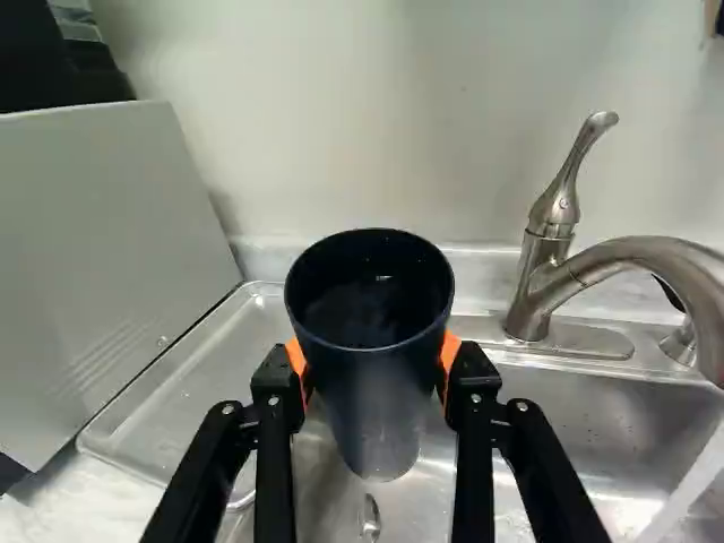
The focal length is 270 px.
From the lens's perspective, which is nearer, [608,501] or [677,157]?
[677,157]

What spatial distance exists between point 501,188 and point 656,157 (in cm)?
17.7

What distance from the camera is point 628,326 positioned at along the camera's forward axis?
1.245 feet

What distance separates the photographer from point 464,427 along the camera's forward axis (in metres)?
0.110

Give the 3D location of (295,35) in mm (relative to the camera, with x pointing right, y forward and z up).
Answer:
(-99, 342, 314)

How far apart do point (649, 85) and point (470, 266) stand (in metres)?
0.286

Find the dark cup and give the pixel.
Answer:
[380,391]

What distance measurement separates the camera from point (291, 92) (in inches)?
14.93

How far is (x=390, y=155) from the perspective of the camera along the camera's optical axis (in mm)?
395

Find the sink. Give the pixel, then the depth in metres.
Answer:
(588,419), 0.356 metres

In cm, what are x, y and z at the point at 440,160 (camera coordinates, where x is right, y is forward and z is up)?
(9.5, 38.2, 17.1)

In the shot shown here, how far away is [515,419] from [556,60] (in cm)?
38.5

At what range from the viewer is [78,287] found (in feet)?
0.906

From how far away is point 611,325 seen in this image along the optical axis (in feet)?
1.267

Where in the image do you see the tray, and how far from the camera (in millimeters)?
(203,380), 366 millimeters

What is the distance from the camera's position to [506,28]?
0.293 meters

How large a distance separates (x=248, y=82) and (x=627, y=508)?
31.74 inches

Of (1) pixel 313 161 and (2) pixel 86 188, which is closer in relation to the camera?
(2) pixel 86 188

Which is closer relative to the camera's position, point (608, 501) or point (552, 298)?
point (552, 298)

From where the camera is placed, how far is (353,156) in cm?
40.9
